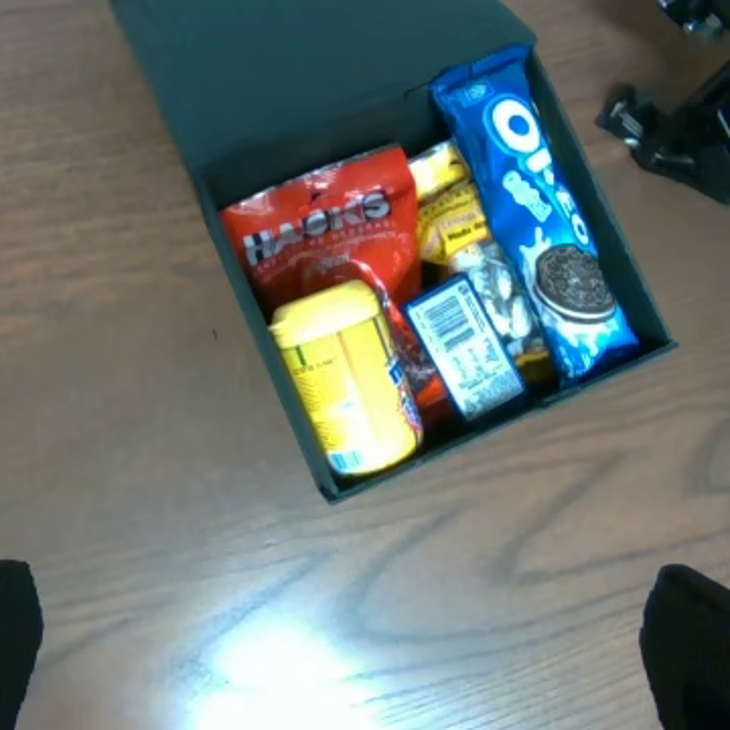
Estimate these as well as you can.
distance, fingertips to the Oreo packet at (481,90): 307 mm
